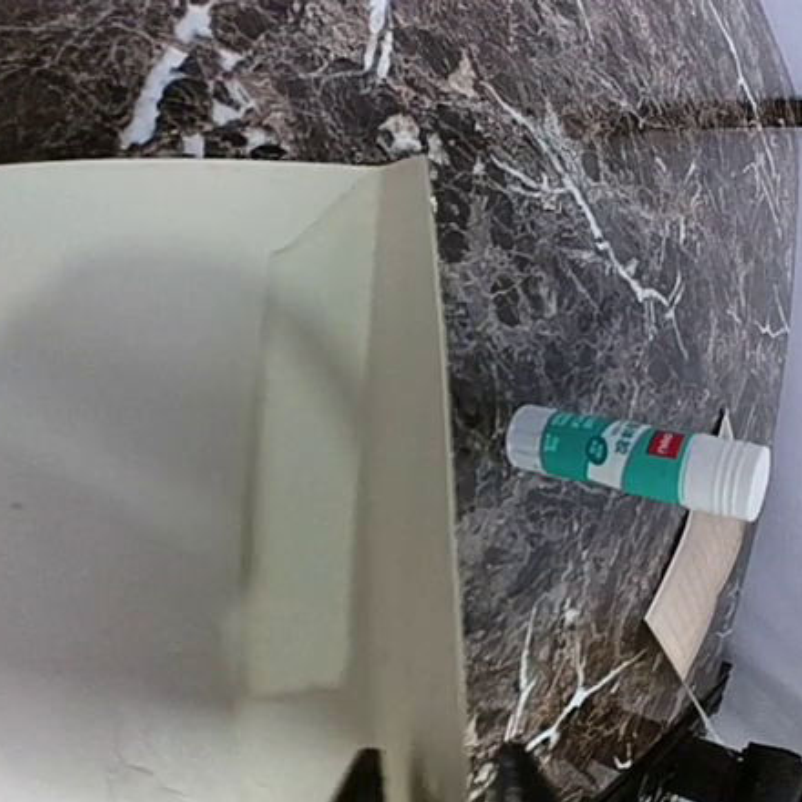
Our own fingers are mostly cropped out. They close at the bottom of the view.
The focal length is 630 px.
How far is the small white bottle near (702, 472) from where the fingertips are?

0.121m

